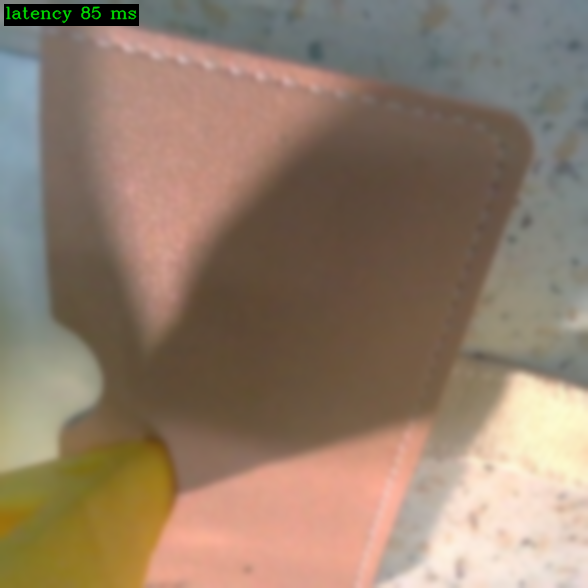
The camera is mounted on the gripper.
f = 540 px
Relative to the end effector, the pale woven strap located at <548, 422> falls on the right.
